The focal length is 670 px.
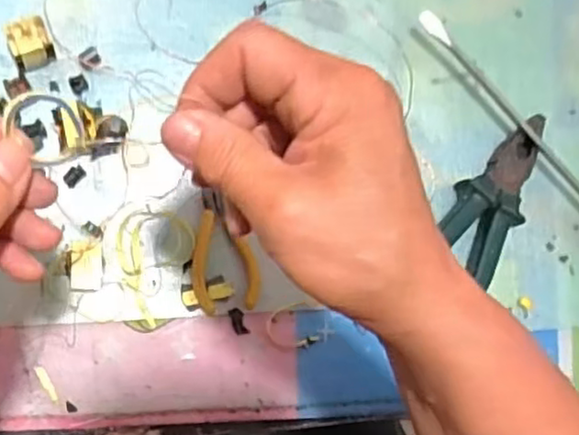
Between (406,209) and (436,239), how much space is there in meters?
0.020

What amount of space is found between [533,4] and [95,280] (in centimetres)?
38.3

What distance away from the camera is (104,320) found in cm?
43.5

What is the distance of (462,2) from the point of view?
0.552 m

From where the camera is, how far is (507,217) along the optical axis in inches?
19.92

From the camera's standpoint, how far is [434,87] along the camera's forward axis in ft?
1.729

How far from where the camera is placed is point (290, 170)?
24.1 centimetres

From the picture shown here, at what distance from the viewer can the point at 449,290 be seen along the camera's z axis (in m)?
0.245

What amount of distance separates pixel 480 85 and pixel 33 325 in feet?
1.171

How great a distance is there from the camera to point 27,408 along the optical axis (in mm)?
410

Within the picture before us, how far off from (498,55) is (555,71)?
1.86 inches

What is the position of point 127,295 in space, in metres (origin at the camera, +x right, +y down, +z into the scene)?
(-0.110, 0.053, 0.441)

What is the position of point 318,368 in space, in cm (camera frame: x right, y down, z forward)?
(1.9, 10.6, 46.1)

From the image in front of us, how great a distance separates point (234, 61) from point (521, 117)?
1.126 ft

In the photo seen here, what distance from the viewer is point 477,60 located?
550 millimetres

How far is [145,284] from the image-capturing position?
445mm

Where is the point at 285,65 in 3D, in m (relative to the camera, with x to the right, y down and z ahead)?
(-0.003, -0.049, 0.242)
